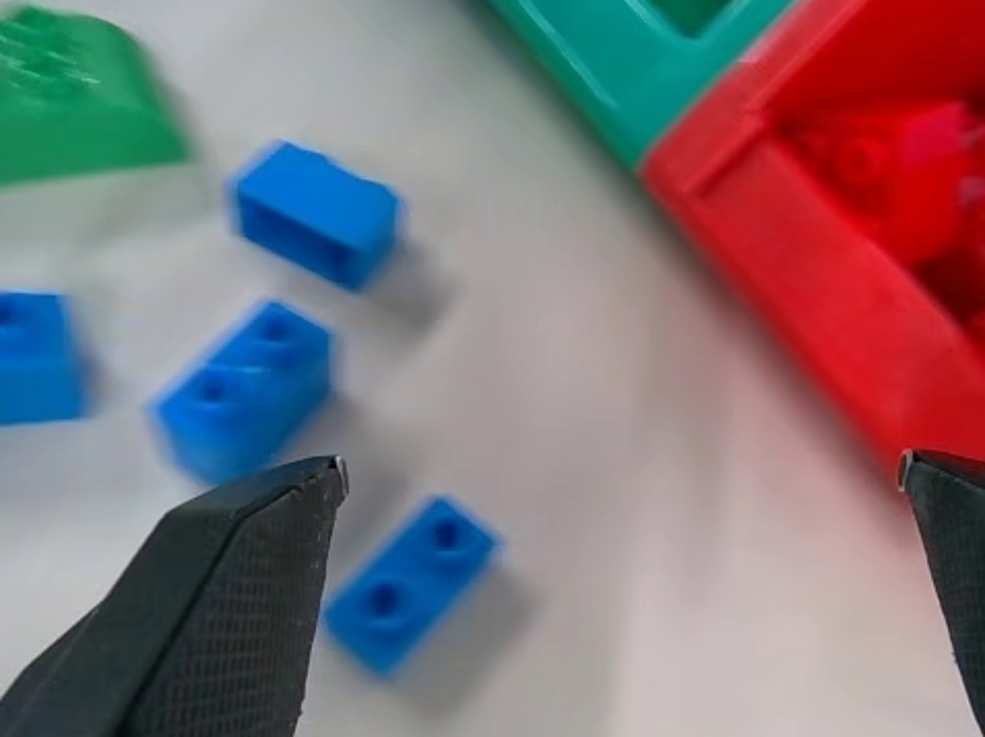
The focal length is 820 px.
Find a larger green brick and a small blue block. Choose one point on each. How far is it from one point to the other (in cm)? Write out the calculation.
Larger green brick: at (48, 93), depth ≈ 17.4 cm
Small blue block: at (428, 564), depth ≈ 15.1 cm
Gap in the image plane ≈ 13.1 cm
Depth gap = 17.4 − 15.1 = 2.3 cm
Total distance = √(gap in the image plane² + depth gap²) = √(13.1² + 2.3²) = 13.3 cm
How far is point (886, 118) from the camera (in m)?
0.187
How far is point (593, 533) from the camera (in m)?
0.178
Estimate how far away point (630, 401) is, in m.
0.198
